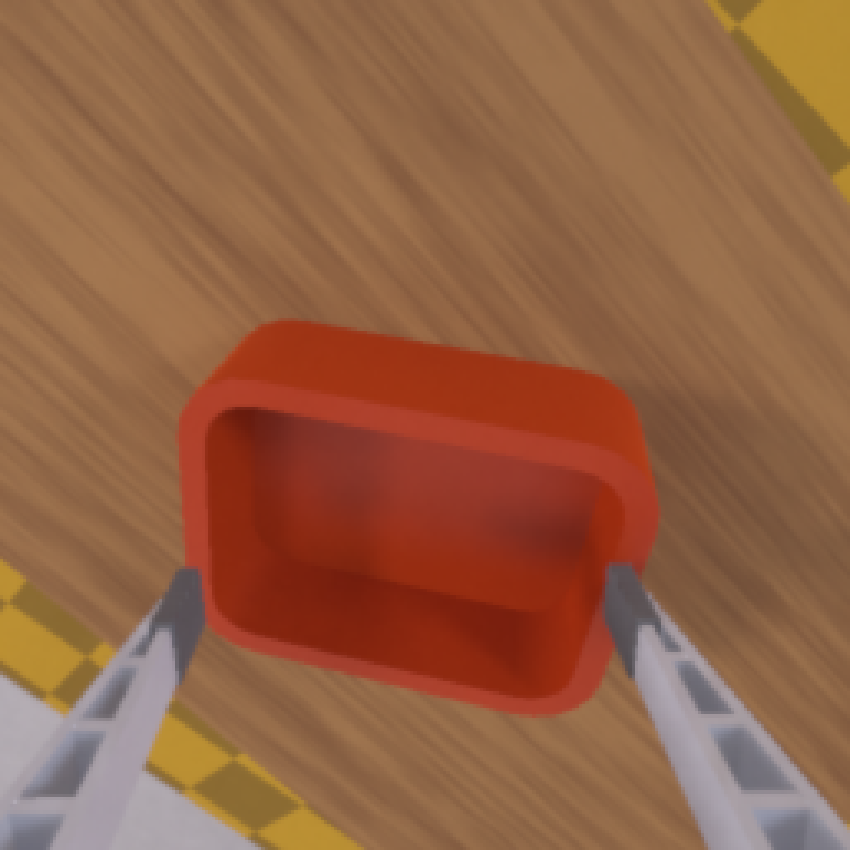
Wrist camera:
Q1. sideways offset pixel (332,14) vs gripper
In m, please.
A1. left by 0.016 m

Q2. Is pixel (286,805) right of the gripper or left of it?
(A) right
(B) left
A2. (B)

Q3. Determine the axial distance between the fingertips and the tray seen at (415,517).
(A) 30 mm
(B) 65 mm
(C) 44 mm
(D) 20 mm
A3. (C)

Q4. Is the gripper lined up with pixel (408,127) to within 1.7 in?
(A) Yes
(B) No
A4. (B)

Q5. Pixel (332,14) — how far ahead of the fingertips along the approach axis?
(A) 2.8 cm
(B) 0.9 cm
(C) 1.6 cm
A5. (A)

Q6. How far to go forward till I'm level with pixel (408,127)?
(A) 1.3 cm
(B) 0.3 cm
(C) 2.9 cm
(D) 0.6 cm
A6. (C)

